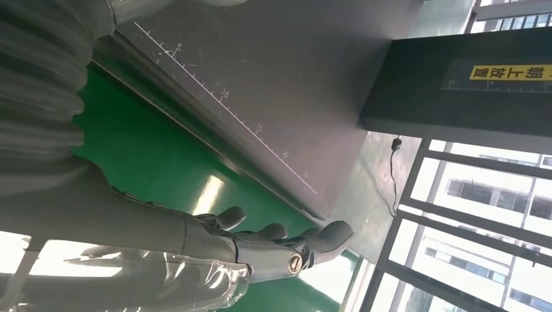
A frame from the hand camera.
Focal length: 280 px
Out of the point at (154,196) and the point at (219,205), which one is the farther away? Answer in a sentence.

The more distant is the point at (219,205).

